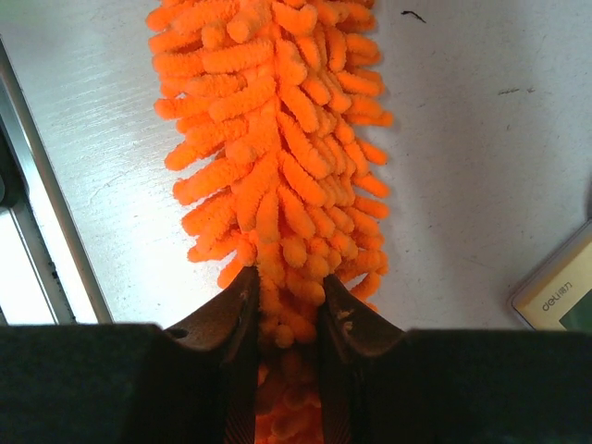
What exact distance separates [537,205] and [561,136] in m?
0.035

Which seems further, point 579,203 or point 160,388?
point 579,203

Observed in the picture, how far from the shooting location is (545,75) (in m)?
0.175

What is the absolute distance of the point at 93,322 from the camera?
17.1 cm

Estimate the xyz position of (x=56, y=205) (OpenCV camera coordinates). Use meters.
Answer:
(-0.110, -0.009, 0.167)

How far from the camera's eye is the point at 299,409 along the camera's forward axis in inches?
4.42

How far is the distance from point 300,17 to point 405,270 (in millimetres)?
119

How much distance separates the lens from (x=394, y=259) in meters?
0.176

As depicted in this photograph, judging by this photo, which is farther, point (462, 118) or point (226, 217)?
point (462, 118)

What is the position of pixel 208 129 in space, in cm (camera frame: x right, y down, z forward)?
(-2.8, -3.1, 11.8)

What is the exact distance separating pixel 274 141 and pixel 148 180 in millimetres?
78

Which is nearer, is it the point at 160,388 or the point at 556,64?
the point at 160,388

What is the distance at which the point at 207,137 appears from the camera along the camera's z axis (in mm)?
118

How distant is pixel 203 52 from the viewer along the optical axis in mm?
119

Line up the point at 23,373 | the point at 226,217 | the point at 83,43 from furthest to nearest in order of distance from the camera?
the point at 83,43 > the point at 226,217 > the point at 23,373

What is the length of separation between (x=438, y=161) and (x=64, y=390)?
0.174 metres

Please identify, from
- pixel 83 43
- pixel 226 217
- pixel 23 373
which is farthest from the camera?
pixel 83 43

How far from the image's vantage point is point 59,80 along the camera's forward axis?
0.536 ft

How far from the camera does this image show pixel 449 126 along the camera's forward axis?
0.570 feet

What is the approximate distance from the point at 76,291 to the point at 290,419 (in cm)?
11.9

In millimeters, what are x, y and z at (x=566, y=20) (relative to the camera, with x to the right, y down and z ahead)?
(129, -98, 173)

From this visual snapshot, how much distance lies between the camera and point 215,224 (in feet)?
0.409

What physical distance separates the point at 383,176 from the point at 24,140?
16.5cm
